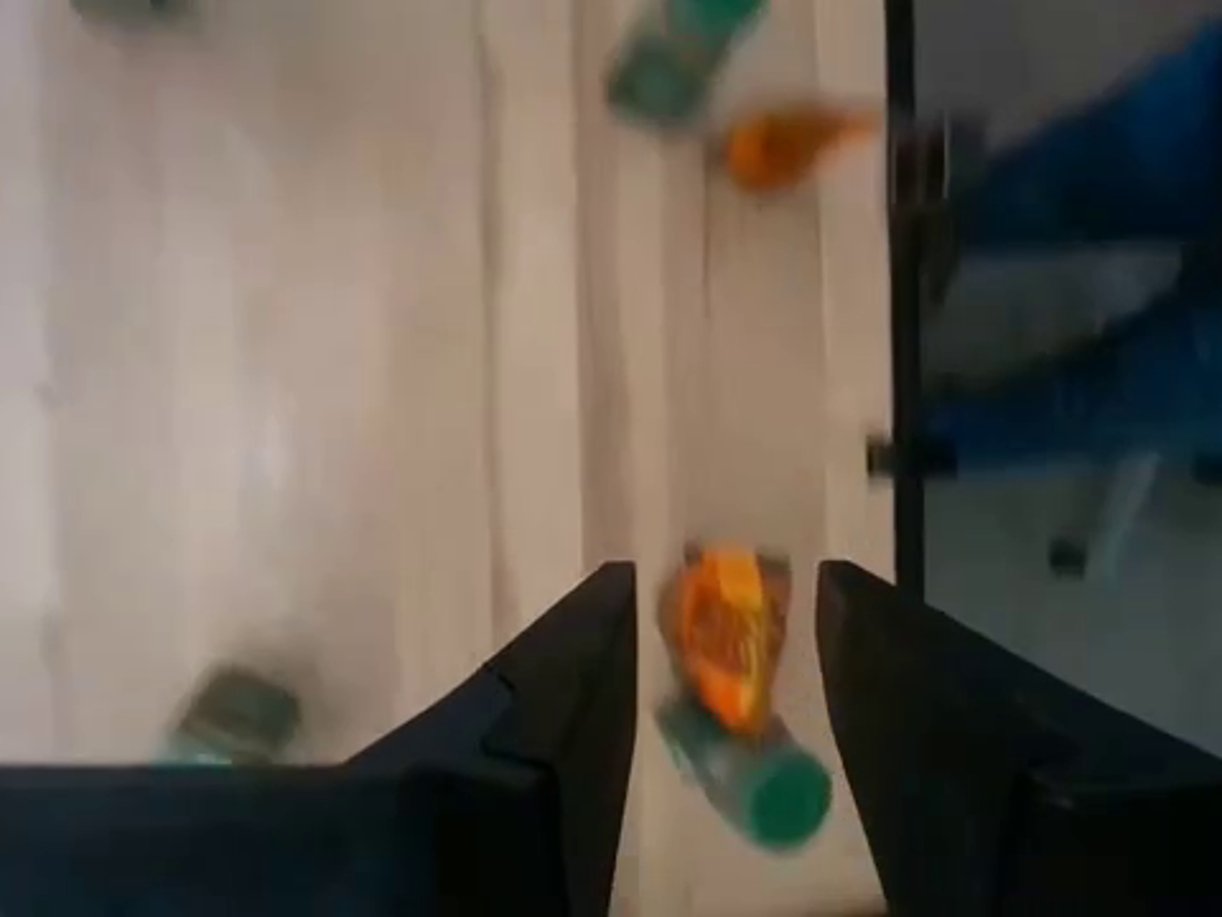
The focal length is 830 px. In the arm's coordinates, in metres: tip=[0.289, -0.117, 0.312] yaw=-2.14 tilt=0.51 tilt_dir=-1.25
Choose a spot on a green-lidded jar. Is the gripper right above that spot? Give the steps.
Green-lidded jar: at (754, 783)
Going straight down, the gripper lands at: (457, 531)
Gap right in the picture ≈ 0.109 m
Gap up in the picture ≈ -0.101 m
Picture right, in the arm's axes = (cos(yaw), sin(yaw)) = (cos(-2.14), sin(-2.14)) = (-0.539, -0.842)
Picture up, in the arm's axes = (-sin(yaw), cos(yaw)) = (0.842, -0.539)
Move = gap right × picture right + gap up × picture up = 0.109 × (-0.539, -0.842) + (-0.101) × (0.842, -0.539) = (-0.144, -0.037) m
New position = tip + move = (0.289, -0.117) + (-0.144, -0.037) = (0.145, -0.154) m
Distance to move = √((-0.144)² + (-0.037)²) = 0.149 m
Lined up (within 0.02 m)? 0.149 ≥ 0.02, so no
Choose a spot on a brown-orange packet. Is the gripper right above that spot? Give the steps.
Brown-orange packet: at (721, 622)
Going straight down, the gripper lands at: (457, 531)
Gap right in the picture ≈ 0.113 m
Gap up in the picture ≈ -0.042 m
Picture right, in the arm's axes = (cos(yaw), sin(yaw)) = (cos(-2.14), sin(-2.14)) = (-0.539, -0.842)
Picture up, in the arm's axes = (-sin(yaw), cos(yaw)) = (0.842, -0.539)
Move = gap right × picture right + gap up × picture up = 0.113 × (-0.539, -0.842) + (-0.042) × (0.842, -0.539) = (-0.096, -0.073) m
New position = tip + move = (0.289, -0.117) + (-0.096, -0.073) = (0.193, -0.190) m
Distance to move = √((-0.096)² + (-0.073)²) = 0.121 m
Lined up (within 0.02 m)? 0.121 ≥ 0.02, so no
